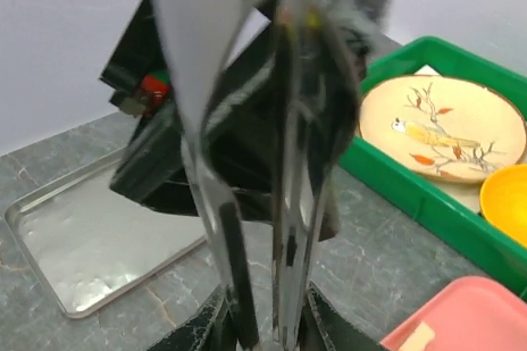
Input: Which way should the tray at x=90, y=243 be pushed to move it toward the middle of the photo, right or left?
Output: right
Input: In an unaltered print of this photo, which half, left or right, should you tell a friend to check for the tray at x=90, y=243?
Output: left
